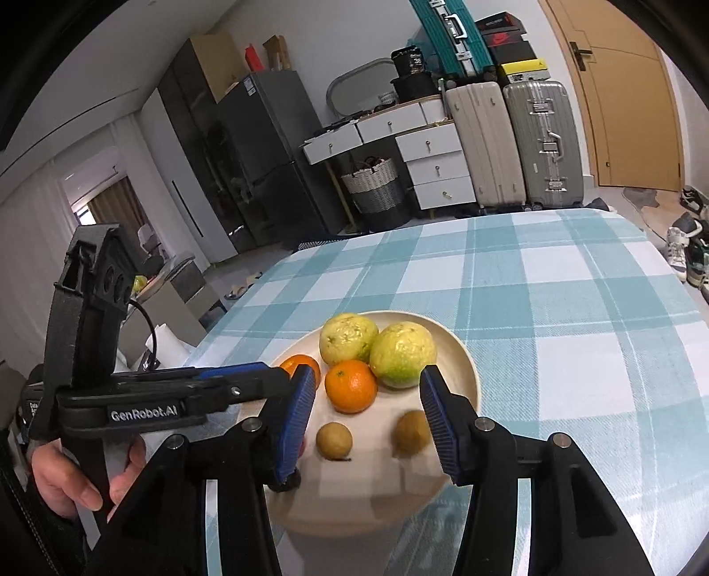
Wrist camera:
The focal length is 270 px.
Estimate the true distance between pixel <590, 328> and pixel <304, 409>. (Unit: inches) Just the number.
8.9
Is pixel <388, 110> less than 20 inches away from where the picture was taken?
no
How long would a straight line from pixel <469, 142> to pixel <468, 133> be (inches)? Just the number.
2.0
What's the distance from my viewpoint to pixel <198, 144> (inches)? Just the number.
73.5
